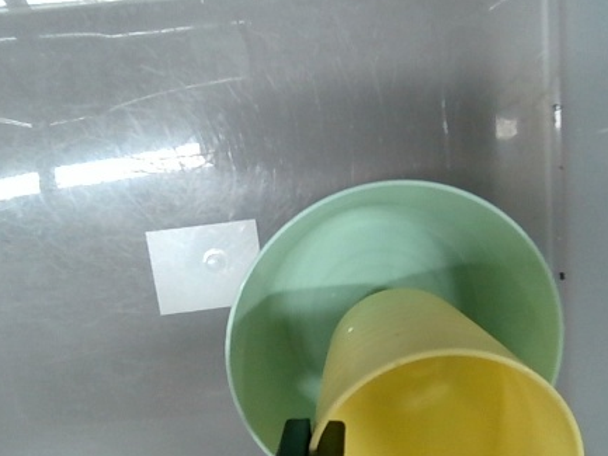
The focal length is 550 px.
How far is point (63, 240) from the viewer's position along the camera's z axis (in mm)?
228

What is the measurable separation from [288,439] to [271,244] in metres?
0.083

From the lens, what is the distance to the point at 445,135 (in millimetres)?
224

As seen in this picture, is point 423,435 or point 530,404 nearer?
point 530,404

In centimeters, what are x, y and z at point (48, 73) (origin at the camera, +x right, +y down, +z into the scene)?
(-9.7, -5.8, 21.8)

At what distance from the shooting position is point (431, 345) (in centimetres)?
13.4

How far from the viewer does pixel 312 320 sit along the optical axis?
234 mm

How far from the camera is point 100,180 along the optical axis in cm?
22.5

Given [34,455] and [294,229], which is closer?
[294,229]

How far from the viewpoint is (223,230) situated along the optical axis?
22.8 centimetres

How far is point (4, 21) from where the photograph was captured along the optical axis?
0.216 m

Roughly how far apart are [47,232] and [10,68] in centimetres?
6.3

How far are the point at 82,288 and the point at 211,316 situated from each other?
0.054 m

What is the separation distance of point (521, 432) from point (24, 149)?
209mm

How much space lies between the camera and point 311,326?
0.234 m

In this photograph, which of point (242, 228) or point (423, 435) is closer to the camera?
point (423, 435)

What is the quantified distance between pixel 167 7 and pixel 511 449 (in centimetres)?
20.0

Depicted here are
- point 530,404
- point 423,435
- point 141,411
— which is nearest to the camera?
point 530,404

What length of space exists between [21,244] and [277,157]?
0.109 metres

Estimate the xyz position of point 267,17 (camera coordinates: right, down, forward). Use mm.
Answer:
(-14, -80, 217)

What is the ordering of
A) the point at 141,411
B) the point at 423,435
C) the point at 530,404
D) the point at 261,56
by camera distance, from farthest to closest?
the point at 141,411 > the point at 261,56 > the point at 423,435 > the point at 530,404

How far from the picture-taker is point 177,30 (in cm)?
21.7

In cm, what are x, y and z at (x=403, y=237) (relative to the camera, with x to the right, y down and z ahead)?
(4.2, 0.4, 22.9)
